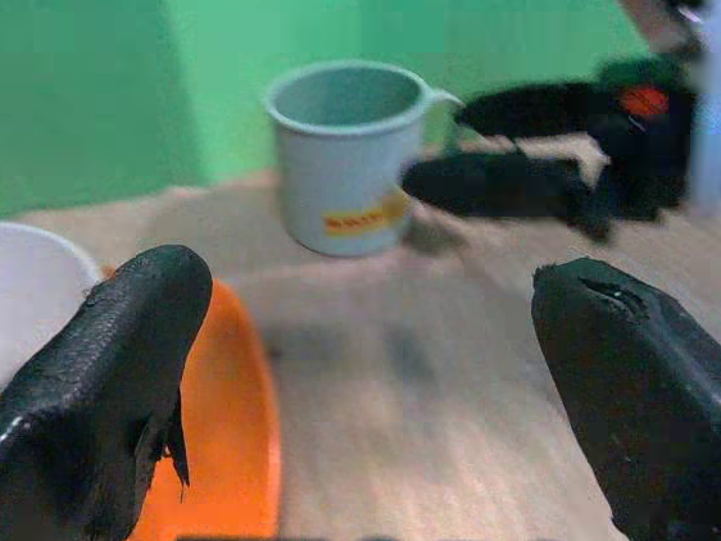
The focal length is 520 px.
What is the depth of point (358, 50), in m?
0.31
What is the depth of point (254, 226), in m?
0.32
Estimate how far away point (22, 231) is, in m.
0.20
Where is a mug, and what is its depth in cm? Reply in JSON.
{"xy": [347, 154], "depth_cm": 24.0}
